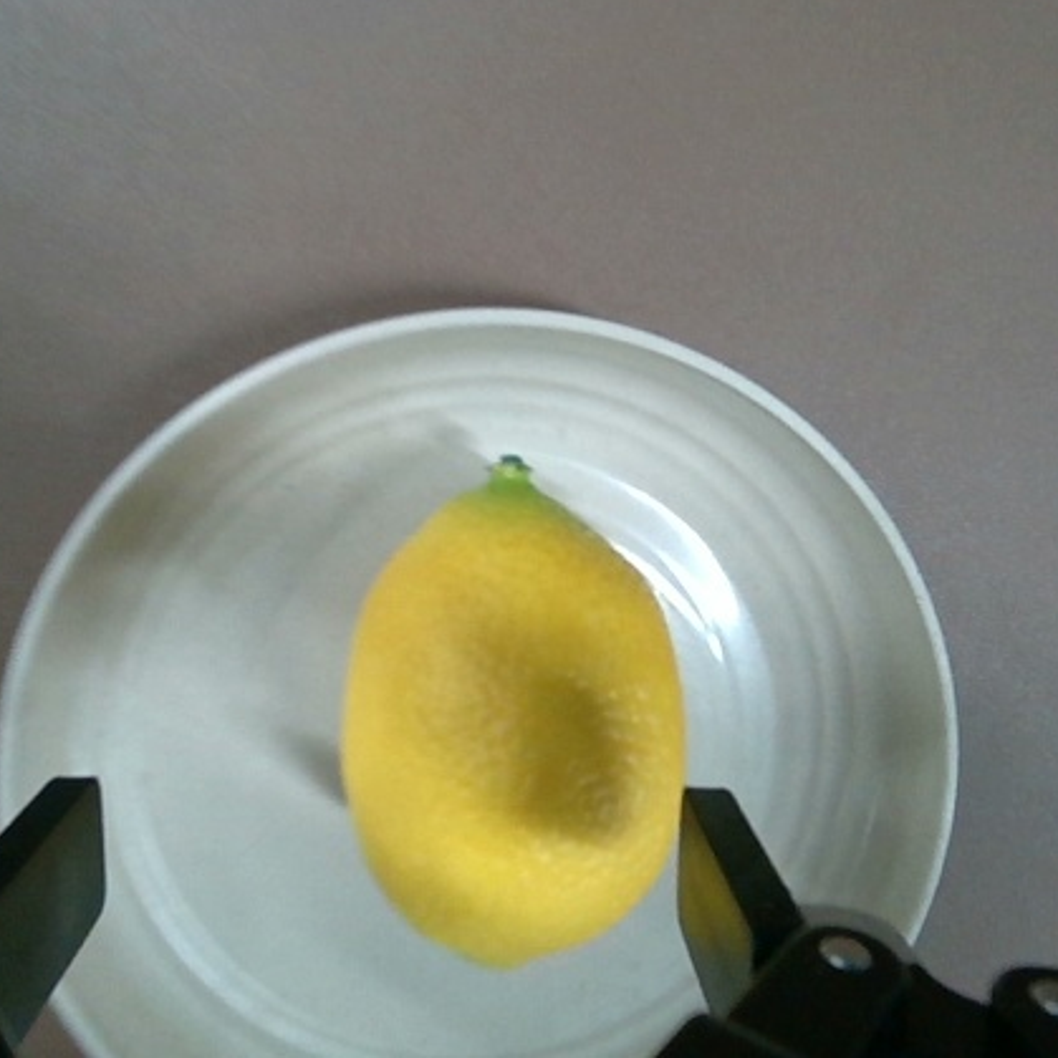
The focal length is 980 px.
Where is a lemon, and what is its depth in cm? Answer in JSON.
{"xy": [511, 728], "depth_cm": 15.9}
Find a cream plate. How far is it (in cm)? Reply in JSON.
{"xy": [175, 677], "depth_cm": 20.8}
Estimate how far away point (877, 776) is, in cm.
21.5
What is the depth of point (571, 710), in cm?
16.0
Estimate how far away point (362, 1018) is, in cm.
22.3
